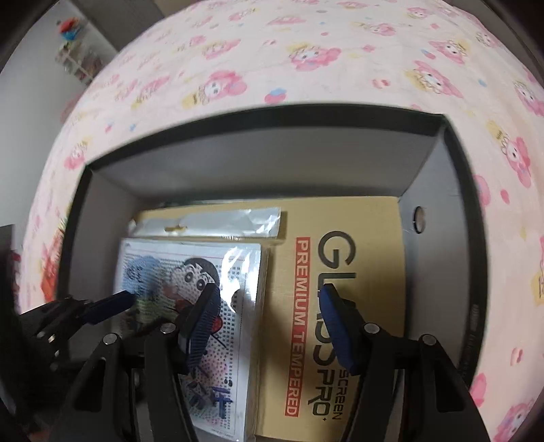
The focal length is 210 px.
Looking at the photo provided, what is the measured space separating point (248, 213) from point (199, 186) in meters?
0.056

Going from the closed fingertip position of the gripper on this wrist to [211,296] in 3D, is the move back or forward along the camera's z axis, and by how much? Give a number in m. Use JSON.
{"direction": "back", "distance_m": 0.023}

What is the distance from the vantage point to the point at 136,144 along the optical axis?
125 mm

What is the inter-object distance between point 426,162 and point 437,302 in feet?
0.290

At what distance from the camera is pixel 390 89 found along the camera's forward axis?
0.604 ft

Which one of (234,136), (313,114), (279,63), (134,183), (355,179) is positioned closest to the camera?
(313,114)

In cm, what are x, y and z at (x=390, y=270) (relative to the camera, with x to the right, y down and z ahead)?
(9.0, 2.7, 13.6)

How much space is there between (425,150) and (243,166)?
12.5cm

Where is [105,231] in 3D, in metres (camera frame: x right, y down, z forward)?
(-0.178, -0.001, 0.179)

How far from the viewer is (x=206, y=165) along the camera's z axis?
5.86 inches

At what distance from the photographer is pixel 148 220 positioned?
201 millimetres

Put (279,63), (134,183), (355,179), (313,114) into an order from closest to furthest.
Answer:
(313,114)
(355,179)
(134,183)
(279,63)

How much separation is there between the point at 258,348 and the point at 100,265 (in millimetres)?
185

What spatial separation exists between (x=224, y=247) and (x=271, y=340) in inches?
3.09

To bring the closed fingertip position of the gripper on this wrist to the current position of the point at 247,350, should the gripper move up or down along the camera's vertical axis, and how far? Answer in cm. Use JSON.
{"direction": "down", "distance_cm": 4.4}

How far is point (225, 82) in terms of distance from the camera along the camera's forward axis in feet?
0.832

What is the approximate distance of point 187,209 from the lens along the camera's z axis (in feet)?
0.634

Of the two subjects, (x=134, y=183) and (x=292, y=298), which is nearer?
(x=292, y=298)

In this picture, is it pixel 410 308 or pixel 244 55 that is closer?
pixel 410 308

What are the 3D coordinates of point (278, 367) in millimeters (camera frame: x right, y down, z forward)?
(7, 100, 135)

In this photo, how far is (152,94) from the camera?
0.306m

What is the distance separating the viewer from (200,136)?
118 millimetres

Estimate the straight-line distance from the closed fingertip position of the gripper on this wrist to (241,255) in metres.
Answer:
0.035

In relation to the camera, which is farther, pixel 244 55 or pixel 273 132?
pixel 244 55

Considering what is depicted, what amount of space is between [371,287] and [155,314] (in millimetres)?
179

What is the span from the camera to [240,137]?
0.117 m

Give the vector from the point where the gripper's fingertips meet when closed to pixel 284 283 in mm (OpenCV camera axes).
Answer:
(10, 1, 23)
